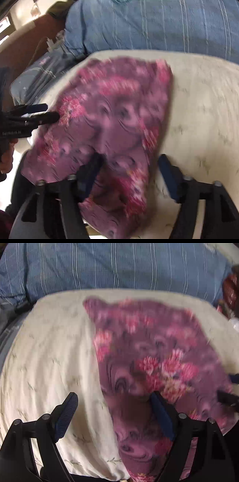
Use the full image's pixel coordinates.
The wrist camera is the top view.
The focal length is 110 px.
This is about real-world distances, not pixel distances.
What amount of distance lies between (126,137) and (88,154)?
47mm

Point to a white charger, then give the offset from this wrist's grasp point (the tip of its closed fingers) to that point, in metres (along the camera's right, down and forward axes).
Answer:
[51,44], offset (-0.496, -0.567, 0.435)

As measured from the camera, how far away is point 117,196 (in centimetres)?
9.2

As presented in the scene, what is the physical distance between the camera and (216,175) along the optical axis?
0.274ft

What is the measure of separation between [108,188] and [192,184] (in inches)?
3.02

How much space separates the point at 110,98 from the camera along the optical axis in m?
0.16

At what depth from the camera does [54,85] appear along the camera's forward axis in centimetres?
39.4

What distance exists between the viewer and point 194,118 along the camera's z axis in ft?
0.43

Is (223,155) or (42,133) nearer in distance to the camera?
(223,155)

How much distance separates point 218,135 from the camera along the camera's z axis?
0.347ft

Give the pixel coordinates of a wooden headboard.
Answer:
[16, 42]

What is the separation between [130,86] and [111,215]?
16.2 centimetres

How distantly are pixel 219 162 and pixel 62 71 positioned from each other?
2.089 feet

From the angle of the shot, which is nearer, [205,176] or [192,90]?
[205,176]

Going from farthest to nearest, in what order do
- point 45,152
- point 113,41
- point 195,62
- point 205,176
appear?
point 113,41 → point 195,62 → point 45,152 → point 205,176

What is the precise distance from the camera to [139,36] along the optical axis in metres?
0.37

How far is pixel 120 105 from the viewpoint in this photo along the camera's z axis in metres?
0.14

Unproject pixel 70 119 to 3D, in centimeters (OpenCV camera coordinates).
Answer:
(-7.5, 0.0, 16.2)

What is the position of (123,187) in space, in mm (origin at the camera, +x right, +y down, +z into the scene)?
(3, 65, 96)
